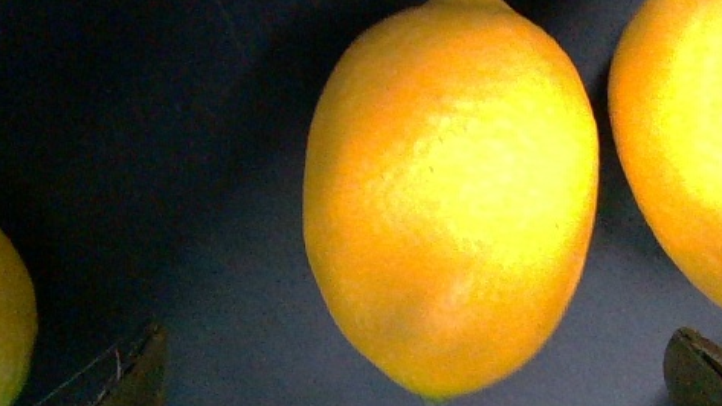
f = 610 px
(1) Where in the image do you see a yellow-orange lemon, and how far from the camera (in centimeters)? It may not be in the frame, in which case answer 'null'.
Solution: [449, 188], 10 cm
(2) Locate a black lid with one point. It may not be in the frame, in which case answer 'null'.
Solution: null
